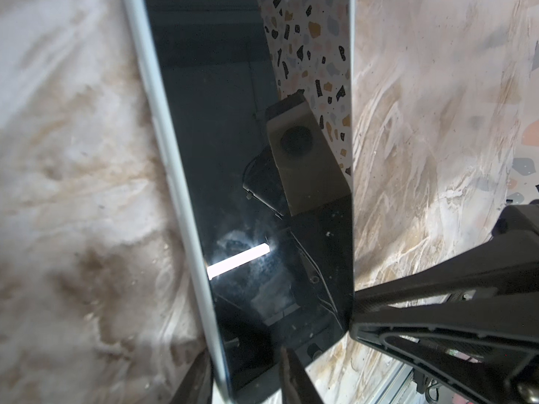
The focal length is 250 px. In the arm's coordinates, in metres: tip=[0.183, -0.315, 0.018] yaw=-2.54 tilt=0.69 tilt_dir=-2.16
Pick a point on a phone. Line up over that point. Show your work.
Phone: at (262, 193)
Spot straight below the gripper: (238, 362)
Error right in the picture ≈ 0.012 m
Error up in the picture ≈ 0.060 m
Picture right, in the arm's axes = (cos(yaw), sin(yaw)) = (cos(-2.54), sin(-2.54)) = (-0.824, -0.566)
Picture up, in the arm's axes = (-sin(yaw), cos(yaw)) = (0.566, -0.824)
Move = error right · picture right + error up · picture up = 0.012 · (-0.824, -0.566) + 0.060 · (0.566, -0.824) = (0.024, -0.056) m
Goal = tip + move = (0.183, -0.315) + (0.024, -0.056) = (0.207, -0.371) m
Length of the move = √(0.024² + (-0.056)²) = 0.061 m
Lined up before the move (within 0.02 m)? 0.061 ≥ 0.02, so no
